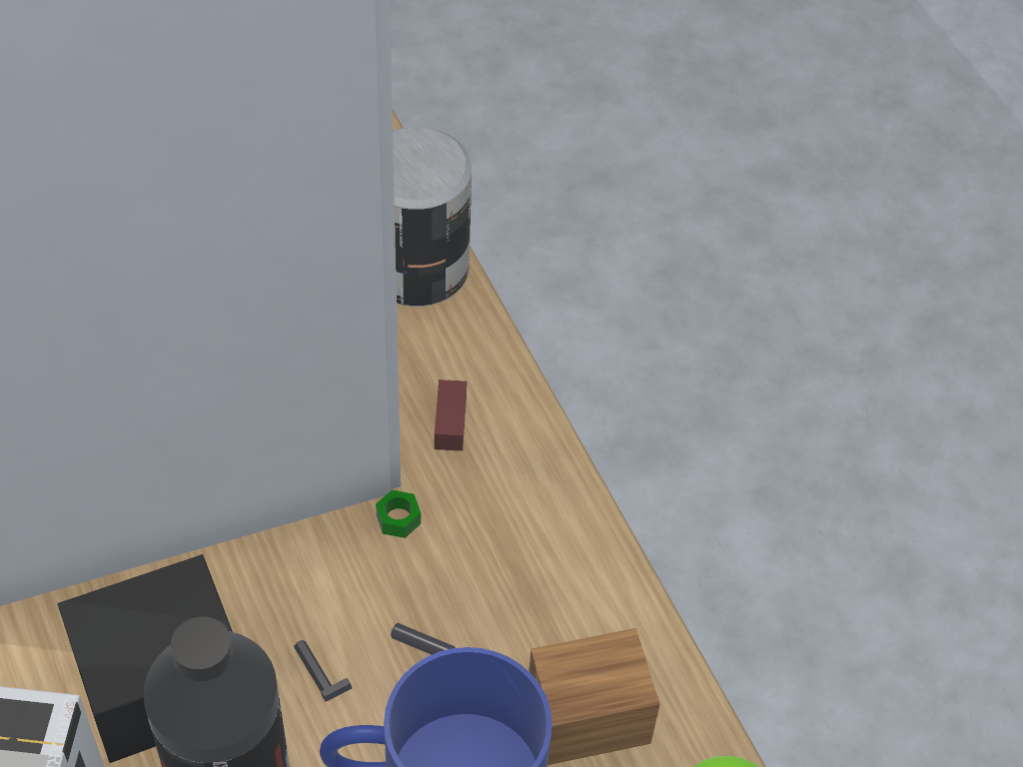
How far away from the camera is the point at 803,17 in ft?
7.658

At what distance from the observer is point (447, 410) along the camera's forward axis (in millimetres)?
1179

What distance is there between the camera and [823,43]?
230.6 cm

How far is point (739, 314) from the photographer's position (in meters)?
2.034

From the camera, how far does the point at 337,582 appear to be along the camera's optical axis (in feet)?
3.674

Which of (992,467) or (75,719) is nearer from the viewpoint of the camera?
(75,719)

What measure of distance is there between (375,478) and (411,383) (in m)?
0.098

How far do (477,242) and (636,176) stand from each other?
0.221 m

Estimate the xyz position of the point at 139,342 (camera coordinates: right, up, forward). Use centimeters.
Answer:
(-19.8, 2.2, 95.3)

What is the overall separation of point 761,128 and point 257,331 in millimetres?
1340

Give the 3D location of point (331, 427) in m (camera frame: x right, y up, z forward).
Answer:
(-0.109, -0.027, 1.078)

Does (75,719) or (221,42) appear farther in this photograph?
(75,719)

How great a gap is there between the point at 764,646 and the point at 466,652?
83.4cm

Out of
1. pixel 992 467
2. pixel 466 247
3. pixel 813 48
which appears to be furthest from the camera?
pixel 813 48

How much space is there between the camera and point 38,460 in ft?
3.288

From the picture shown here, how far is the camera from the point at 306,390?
3.412 feet

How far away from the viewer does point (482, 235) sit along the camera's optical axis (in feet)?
6.858

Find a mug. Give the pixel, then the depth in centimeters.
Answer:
[457,716], 106.4 centimeters

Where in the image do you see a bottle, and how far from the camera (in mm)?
(215,700), 917 mm
